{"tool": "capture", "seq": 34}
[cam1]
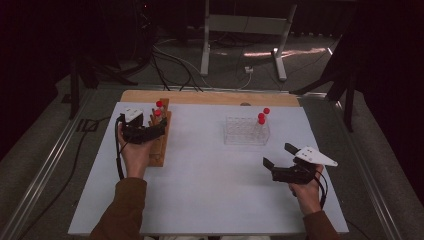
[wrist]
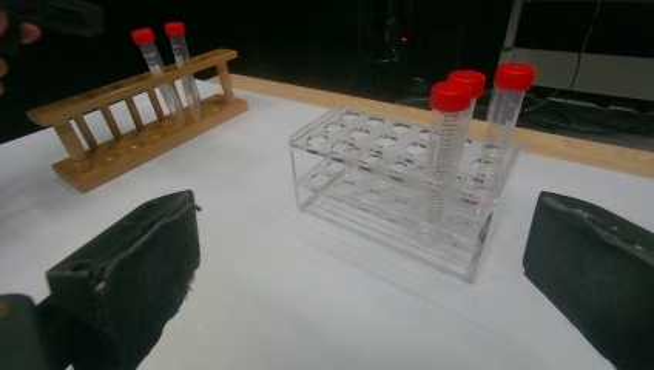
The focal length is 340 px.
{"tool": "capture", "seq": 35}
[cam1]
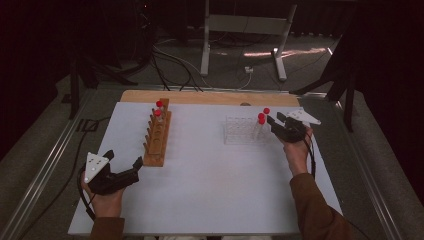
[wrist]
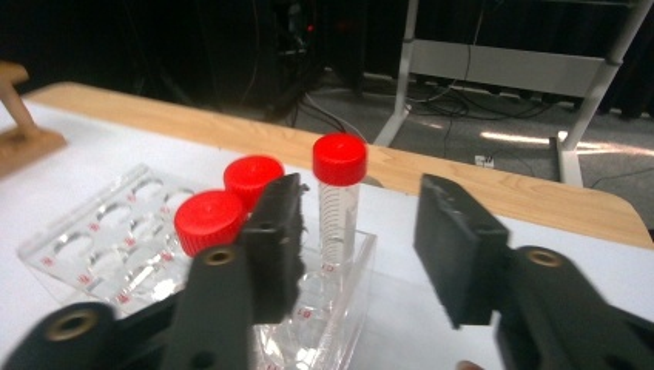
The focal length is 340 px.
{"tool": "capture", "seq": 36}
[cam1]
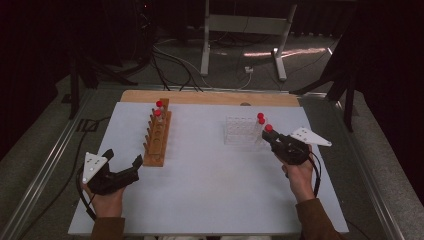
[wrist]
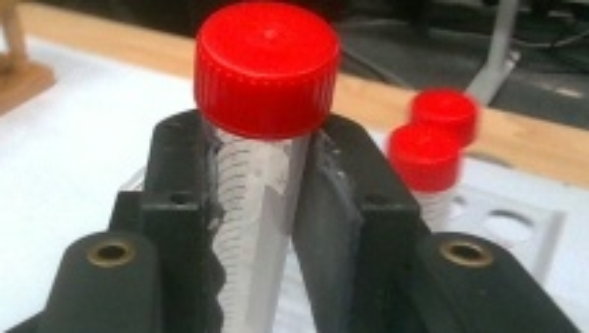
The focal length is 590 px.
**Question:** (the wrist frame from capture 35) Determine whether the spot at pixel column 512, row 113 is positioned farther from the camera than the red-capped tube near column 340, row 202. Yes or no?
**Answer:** Yes.

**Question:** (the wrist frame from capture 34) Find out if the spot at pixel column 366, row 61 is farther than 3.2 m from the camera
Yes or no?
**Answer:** No.

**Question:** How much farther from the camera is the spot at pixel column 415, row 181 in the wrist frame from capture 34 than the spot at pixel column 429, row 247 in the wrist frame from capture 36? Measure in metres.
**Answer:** 0.139 m.

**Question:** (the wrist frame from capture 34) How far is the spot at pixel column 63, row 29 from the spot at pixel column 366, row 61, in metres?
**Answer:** 1.396 m.

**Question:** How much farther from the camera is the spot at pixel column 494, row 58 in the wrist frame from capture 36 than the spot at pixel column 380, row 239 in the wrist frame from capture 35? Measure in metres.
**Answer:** 1.420 m.

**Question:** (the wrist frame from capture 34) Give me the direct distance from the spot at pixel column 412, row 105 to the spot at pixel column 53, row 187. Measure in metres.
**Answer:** 1.823 m.

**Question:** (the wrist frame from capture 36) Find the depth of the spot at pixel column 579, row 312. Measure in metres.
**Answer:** 0.294 m.

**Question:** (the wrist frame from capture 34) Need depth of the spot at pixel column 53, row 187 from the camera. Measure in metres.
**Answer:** 0.363 m.

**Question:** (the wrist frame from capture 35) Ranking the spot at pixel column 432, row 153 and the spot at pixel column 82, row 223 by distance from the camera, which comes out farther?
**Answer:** The spot at pixel column 432, row 153.

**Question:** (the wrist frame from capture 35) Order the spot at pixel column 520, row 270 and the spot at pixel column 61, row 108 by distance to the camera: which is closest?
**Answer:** The spot at pixel column 520, row 270.

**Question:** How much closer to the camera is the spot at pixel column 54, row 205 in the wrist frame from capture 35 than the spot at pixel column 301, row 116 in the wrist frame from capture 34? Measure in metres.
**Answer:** 0.176 m.

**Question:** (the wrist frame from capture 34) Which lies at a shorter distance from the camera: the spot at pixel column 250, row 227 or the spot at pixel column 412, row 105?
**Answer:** The spot at pixel column 250, row 227.

